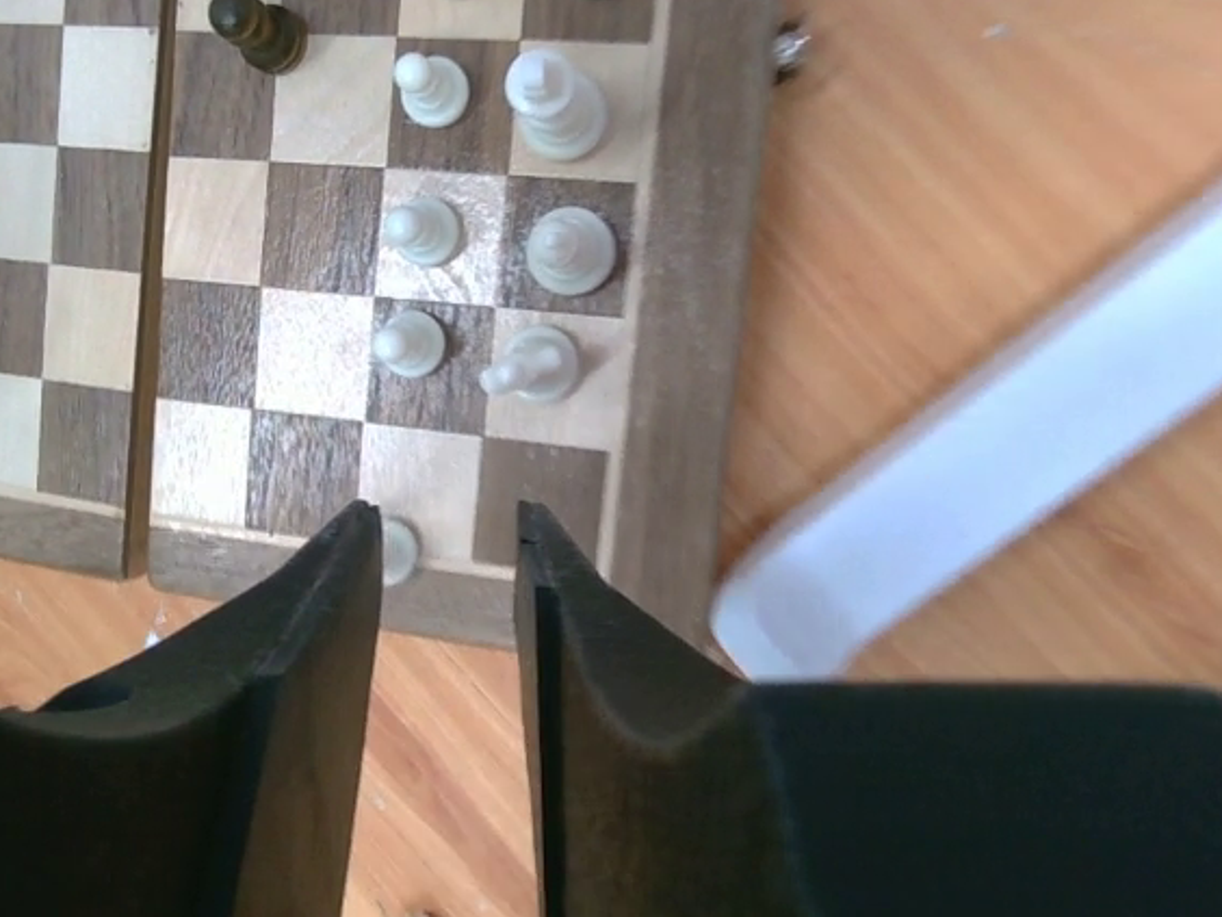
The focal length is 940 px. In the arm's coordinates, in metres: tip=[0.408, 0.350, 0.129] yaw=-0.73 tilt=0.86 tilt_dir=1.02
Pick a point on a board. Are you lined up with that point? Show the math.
Board: at (61, 280)
Going straight down, the gripper lands at: (520, 477)
Offset right in the picture ≈ -0.120 m
Offset up in the picture ≈ 0.049 m
Picture right, in the arm's axes = (cos(yaw), sin(yaw)) = (cos(-0.73), sin(-0.73)) = (0.745, -0.667)
Picture up, in the arm's axes = (-sin(yaw), cos(yaw)) = (0.667, 0.745)
Move = offset right · picture right + offset up · picture up = -0.120 · (0.745, -0.667) + 0.049 · (0.667, 0.745) = (-0.057, 0.117) m
Goal = tip + move = (0.408, 0.350) + (-0.057, 0.117) = (0.351, 0.467) m
Length of the move = √((-0.057)² + 0.117²) = 0.130 m
Lined up (within 0.02 m)? 0.130 ≥ 0.02, so no
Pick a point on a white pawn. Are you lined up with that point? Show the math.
White pawn: at (432, 79)
Going straight down, the gripper lands at: (520, 477)
Offset right in the picture ≈ -0.018 m
Offset up in the picture ≈ 0.089 m
Picture right, in the arm's axes = (cos(yaw), sin(yaw)) = (cos(-0.73), sin(-0.73)) = (0.745, -0.667)
Picture up, in the arm's axes = (-sin(yaw), cos(yaw)) = (0.667, 0.745)
Move = offset right · picture right + offset up · picture up = -0.018 · (0.745, -0.667) + 0.089 · (0.667, 0.745) = (0.046, 0.078) m
Goal = tip + move = (0.408, 0.350) + (0.046, 0.078) = (0.454, 0.428) m
Length of the move = √(0.046² + 0.078²) = 0.091 m
Lined up (within 0.02 m)? 0.091 ≥ 0.02, so no
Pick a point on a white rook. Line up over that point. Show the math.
White rook: at (551, 92)
Going straight down, the gripper lands at: (520, 477)
Offset right in the picture ≈ 0.011 m
Offset up in the picture ≈ 0.081 m
Picture right, in the arm's axes = (cos(yaw), sin(yaw)) = (cos(-0.73), sin(-0.73)) = (0.745, -0.667)
Picture up, in the arm's axes = (-sin(yaw), cos(yaw)) = (0.667, 0.745)
Move = offset right · picture right + offset up · picture up = 0.011 · (0.745, -0.667) + 0.081 · (0.667, 0.745) = (0.062, 0.053) m
Goal = tip + move = (0.408, 0.350) + (0.062, 0.053) = (0.470, 0.403) m
Length of the move = √(0.062² + 0.053²) = 0.082 m
Lined up to begin with (within 0.02 m)? 0.082 ≥ 0.02, so no
